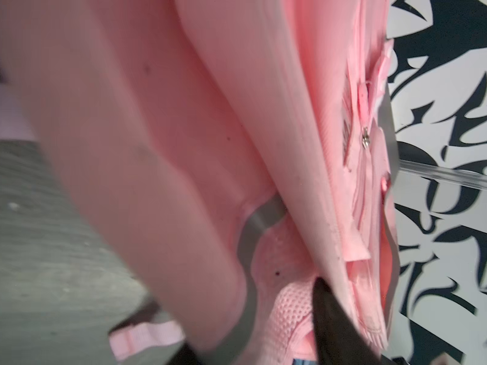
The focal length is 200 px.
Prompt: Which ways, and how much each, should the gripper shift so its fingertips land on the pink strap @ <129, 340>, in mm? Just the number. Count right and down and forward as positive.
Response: [-111, +94, +29]

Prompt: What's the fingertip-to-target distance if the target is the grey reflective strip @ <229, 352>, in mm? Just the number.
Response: 28

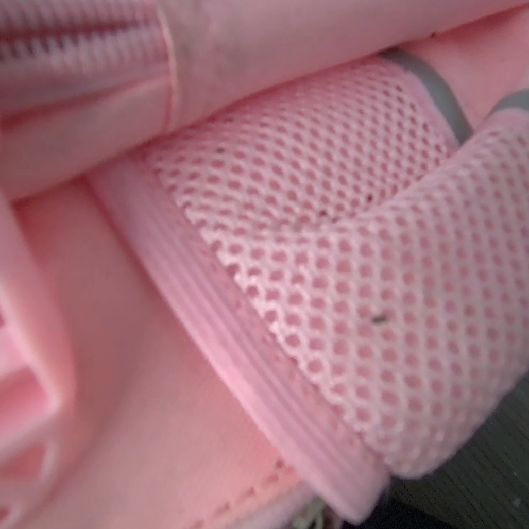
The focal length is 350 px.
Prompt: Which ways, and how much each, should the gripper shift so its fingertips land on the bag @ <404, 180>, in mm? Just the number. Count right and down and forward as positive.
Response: [+27, -73, +7]

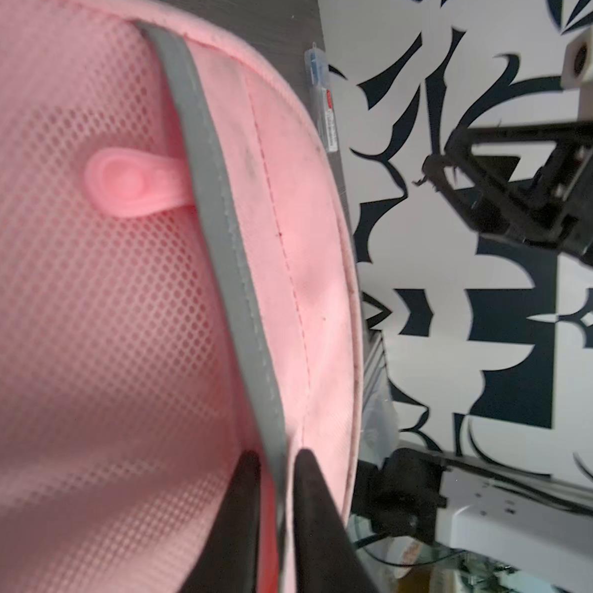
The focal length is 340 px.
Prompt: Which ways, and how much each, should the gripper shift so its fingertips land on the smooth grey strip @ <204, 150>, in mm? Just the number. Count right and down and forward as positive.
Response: [-13, -79, +9]

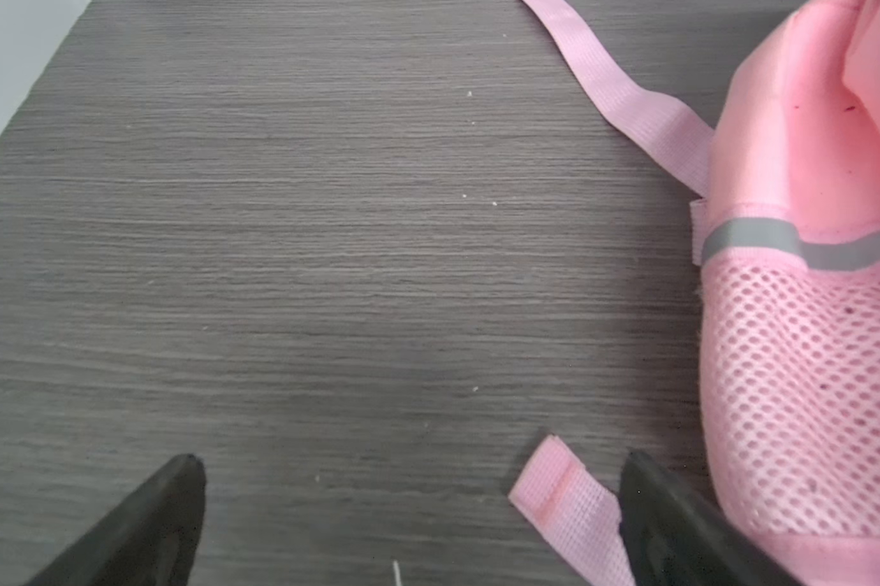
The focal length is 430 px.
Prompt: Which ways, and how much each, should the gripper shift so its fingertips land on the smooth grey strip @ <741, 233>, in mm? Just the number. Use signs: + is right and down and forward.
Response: [+110, -27, +61]

